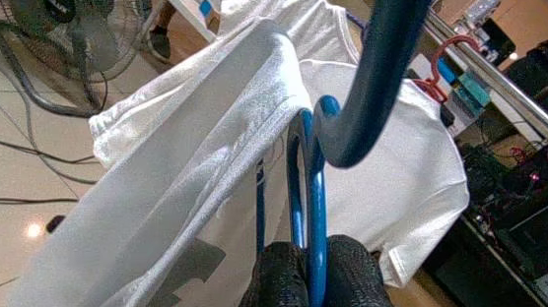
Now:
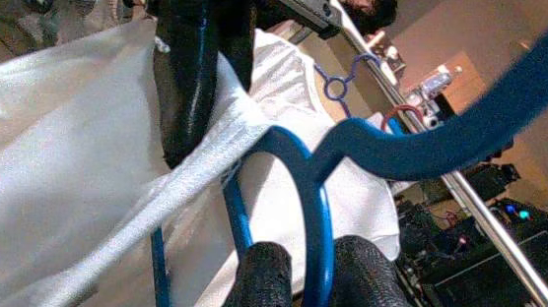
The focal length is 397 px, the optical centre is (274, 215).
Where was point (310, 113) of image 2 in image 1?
[349, 67]
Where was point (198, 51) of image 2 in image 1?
moved
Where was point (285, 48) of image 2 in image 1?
[312, 3]
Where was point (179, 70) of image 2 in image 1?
moved
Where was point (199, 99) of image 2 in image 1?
moved
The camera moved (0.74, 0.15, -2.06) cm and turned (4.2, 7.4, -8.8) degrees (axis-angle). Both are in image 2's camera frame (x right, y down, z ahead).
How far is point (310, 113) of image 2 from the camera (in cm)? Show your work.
In image 1: (349, 67)
Lens distortion: small
Corrected for the turn = (349, 67) rotated by (-4.2, -7.4, 8.8) degrees = (315, 110)
Disparity in x = 315 - 310 = 5 px, too small to triangulate
Estimated depth: about 66.3 cm
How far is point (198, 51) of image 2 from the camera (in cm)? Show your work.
In image 1: it moved, so can't triangulate
Estimated depth: about 13.9 cm
